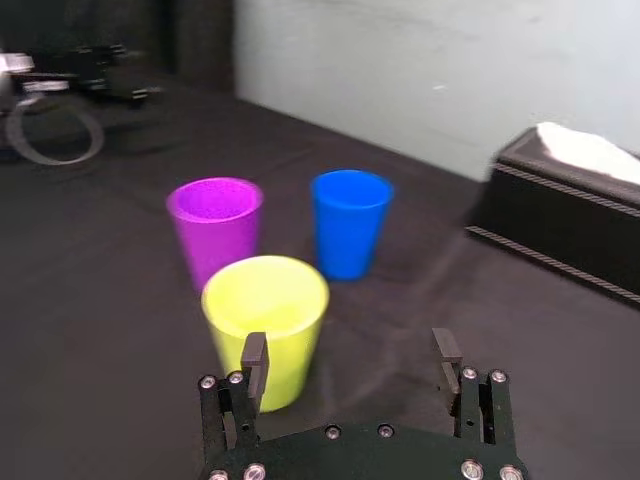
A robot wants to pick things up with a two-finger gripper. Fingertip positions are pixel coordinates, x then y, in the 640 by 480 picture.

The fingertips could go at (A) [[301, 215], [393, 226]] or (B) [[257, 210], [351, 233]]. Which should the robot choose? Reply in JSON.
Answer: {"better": "A", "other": "finger_hits_object"}

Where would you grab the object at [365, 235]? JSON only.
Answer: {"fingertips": [[299, 212], [396, 225]]}

